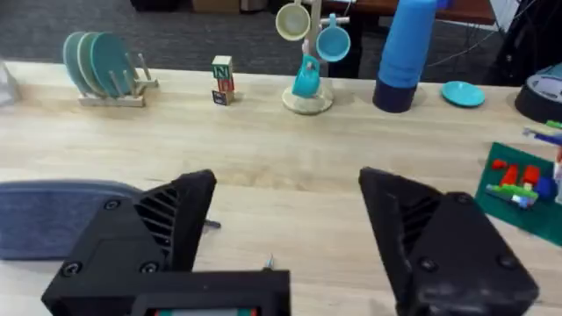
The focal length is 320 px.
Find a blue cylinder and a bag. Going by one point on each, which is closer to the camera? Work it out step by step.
Blue cylinder: pixel (408, 53), depth ≈ 52.3 cm
Bag: pixel (53, 215), depth ≈ 36.5 cm
Depths: 36.5 < 52.3
Answer: bag
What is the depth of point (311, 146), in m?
0.539
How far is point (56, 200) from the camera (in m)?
0.363
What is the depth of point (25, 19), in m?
3.074
